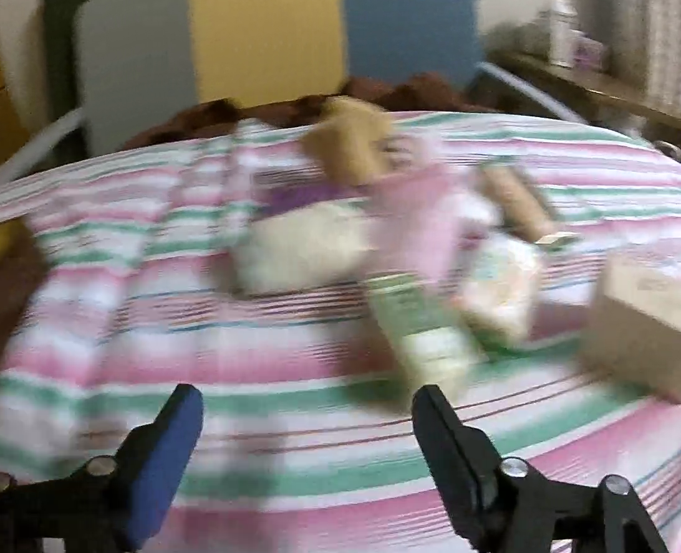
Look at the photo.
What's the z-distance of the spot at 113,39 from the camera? 76.6 cm
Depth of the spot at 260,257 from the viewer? 21.8 cm
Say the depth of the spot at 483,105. 92.7 cm
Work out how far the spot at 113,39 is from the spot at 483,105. 103.4 cm
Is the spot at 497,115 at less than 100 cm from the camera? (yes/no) Yes
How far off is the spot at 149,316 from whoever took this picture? 22.0 cm
